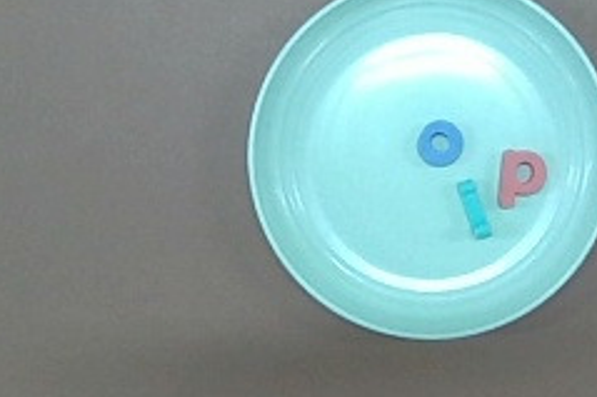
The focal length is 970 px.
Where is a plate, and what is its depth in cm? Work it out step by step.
Pixel: (430, 148)
Opposite edges: (302, 26), (560, 284)
Span in pixels = sqrt((560 - 302)^2 + (284 - 26)^2) = 365 px
Physical span: about 19.7 cm
Distance = focal length * physical span / span in pixels = 970 * 19.7 / 365 = 52.4 cm
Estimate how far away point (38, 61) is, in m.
0.54
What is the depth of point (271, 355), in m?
0.56
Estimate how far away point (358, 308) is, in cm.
53.3
